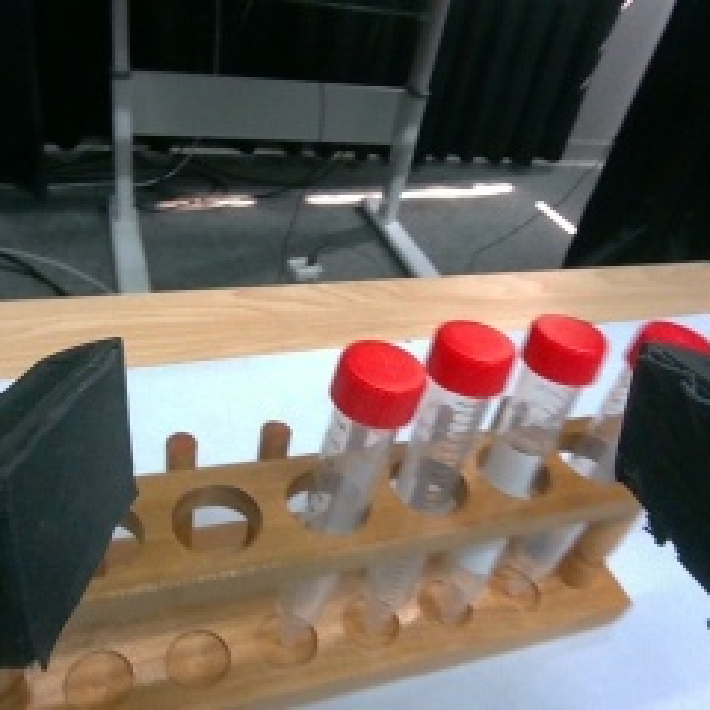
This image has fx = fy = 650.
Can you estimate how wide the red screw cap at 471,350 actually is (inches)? approximately 0.8 in
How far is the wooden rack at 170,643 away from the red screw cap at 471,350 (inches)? approximately 5.4 in
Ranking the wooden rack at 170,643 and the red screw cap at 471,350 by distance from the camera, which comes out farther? the wooden rack
